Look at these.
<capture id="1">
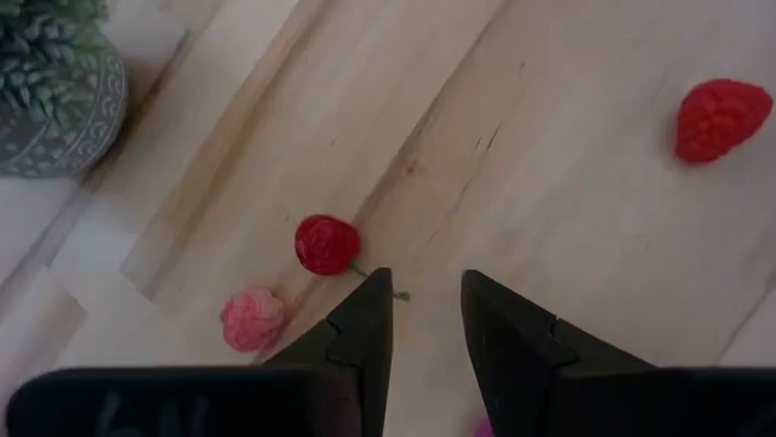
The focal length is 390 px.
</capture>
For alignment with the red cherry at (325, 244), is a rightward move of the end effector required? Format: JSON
{"value": false}
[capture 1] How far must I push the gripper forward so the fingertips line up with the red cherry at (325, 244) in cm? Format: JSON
{"value_cm": 4.9}
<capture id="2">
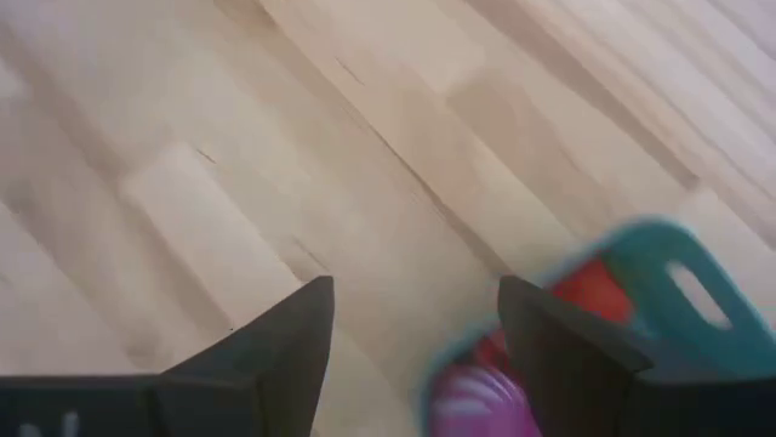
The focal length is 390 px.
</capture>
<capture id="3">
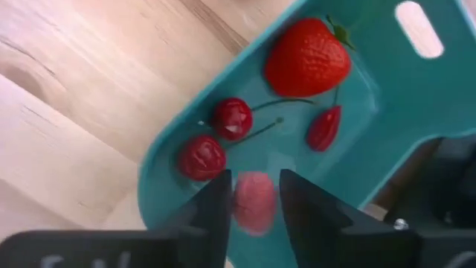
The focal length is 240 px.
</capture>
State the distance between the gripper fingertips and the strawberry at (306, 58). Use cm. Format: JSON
{"value_cm": 6.4}
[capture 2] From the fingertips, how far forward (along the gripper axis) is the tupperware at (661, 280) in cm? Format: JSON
{"value_cm": 8.0}
